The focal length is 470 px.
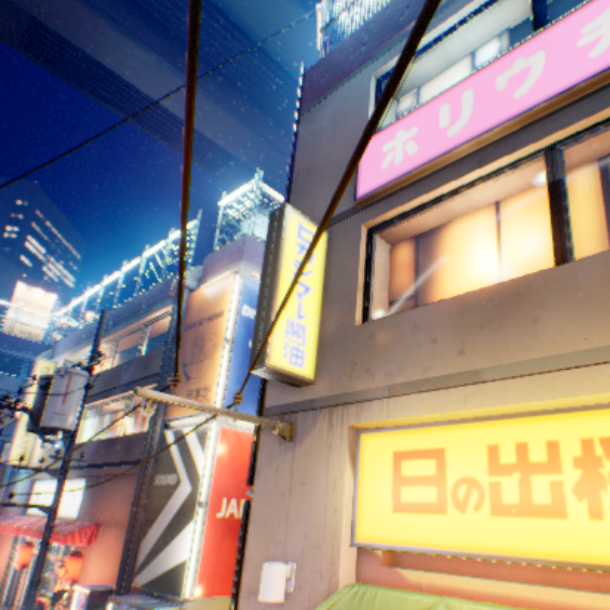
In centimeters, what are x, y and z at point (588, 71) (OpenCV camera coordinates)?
(303, -245, 504)

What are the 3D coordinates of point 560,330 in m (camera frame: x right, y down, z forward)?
(2.46, 0.25, 4.32)

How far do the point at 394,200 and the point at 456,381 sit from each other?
299 centimetres

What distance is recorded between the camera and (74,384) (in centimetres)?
1326

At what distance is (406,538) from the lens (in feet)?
15.8

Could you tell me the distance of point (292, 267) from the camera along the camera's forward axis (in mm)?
6968

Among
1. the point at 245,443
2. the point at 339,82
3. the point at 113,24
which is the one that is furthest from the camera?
the point at 113,24

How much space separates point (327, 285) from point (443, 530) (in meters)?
3.92

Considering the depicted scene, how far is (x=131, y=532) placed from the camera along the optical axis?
13810mm

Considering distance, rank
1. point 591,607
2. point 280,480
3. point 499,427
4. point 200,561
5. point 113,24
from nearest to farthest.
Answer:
point 591,607 → point 499,427 → point 280,480 → point 200,561 → point 113,24

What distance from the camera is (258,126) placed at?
2789 cm

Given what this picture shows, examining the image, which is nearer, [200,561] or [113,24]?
[200,561]

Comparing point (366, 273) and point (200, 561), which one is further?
point (200, 561)

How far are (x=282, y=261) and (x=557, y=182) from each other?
11.8 ft

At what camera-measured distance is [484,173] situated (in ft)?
19.4

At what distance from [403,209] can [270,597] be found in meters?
5.28

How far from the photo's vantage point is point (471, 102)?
619 cm

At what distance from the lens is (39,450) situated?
929 inches

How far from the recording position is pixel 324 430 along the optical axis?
6.17 meters

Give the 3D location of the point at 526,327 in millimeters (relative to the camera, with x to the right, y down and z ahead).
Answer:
(2253, 240, 4593)

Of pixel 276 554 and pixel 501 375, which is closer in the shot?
pixel 501 375

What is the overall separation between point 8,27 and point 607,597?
3198cm

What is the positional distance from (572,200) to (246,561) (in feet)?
20.6
